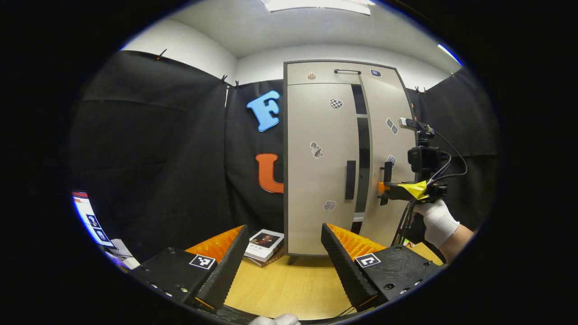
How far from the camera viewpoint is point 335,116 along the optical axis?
0.465 metres

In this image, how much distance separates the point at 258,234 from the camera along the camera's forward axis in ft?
2.623

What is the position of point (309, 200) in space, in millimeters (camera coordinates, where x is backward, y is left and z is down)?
(-508, -79, 147)

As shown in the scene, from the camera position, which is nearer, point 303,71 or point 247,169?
point 303,71

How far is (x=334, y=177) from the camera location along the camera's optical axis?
48.0 centimetres

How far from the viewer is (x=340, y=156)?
18.54 inches

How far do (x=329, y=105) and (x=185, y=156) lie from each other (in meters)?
0.814

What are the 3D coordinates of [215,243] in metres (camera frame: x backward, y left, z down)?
(-0.096, 0.062, 0.077)

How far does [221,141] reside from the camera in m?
0.946

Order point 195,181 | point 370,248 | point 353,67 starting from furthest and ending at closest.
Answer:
point 195,181, point 353,67, point 370,248

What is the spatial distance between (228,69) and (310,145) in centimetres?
162.3

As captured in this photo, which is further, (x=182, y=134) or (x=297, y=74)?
(x=182, y=134)

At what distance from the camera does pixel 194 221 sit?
71.8cm

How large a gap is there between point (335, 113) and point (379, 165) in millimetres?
255

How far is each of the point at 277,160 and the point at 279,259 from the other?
71.6cm

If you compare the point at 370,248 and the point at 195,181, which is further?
the point at 195,181

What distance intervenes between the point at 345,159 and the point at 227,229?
3.318 feet

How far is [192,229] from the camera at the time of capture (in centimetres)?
69.0

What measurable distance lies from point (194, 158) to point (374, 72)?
1084 millimetres

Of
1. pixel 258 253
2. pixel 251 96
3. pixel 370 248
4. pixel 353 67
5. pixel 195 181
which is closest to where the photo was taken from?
pixel 370 248

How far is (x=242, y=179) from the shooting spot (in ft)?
3.294

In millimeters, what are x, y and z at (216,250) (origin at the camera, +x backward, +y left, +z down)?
(-86, 57, 78)

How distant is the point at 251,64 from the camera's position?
4.318ft
